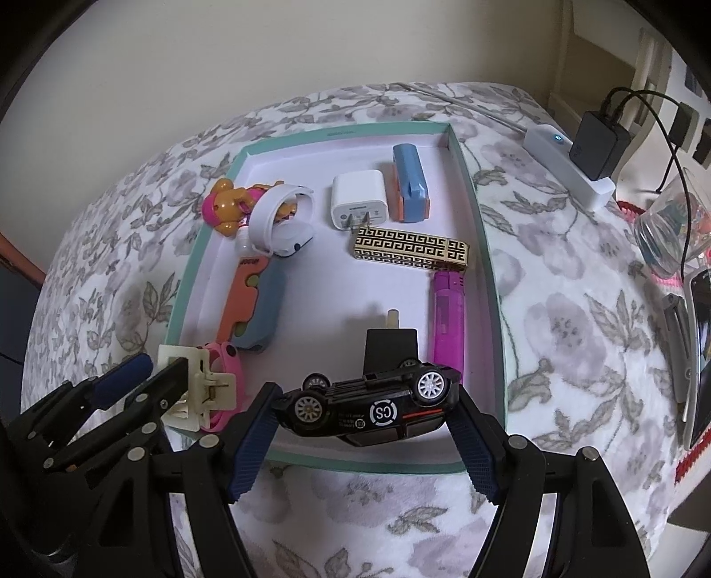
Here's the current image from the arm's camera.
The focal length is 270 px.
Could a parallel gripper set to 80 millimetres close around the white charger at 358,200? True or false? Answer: true
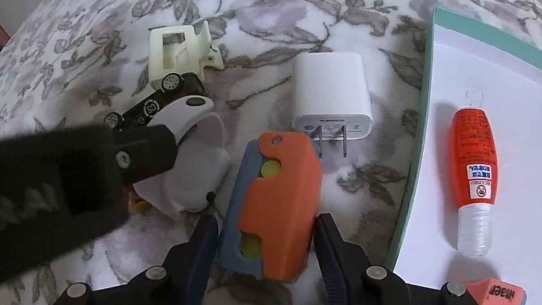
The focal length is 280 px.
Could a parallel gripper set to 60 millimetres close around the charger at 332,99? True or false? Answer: true
